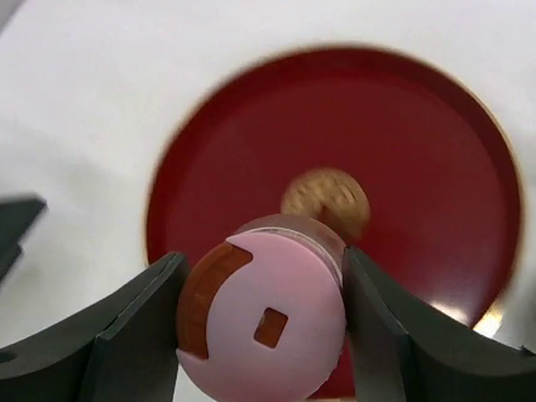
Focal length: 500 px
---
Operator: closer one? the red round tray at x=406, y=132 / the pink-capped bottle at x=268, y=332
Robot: The pink-capped bottle
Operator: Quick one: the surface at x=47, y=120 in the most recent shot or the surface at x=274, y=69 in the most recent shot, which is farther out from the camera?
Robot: The surface at x=47, y=120 in the most recent shot
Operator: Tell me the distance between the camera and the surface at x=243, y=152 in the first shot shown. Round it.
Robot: 45 cm
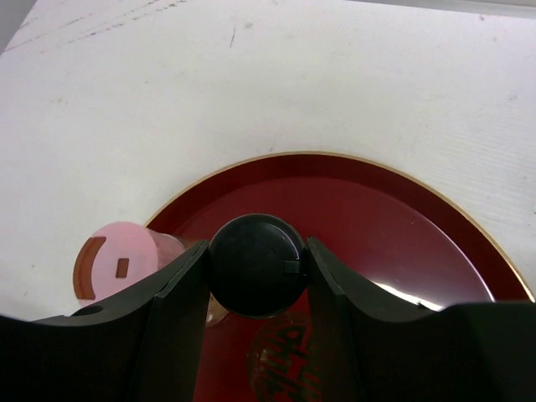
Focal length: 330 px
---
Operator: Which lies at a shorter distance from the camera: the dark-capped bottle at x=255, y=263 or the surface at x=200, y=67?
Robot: The dark-capped bottle at x=255, y=263
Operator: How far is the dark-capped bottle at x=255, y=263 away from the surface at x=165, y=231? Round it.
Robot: 16 cm
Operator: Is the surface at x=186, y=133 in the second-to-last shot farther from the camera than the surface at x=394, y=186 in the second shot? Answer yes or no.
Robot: Yes
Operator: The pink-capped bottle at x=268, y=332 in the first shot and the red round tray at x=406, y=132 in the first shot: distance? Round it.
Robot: 33 cm
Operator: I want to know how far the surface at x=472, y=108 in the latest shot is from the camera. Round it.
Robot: 26 cm
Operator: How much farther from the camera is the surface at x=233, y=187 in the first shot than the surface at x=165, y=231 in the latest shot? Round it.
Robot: 17 cm
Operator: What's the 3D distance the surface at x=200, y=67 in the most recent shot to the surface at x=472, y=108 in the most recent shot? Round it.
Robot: 25 cm
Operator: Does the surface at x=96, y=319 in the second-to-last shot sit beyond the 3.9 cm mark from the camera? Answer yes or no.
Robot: Yes
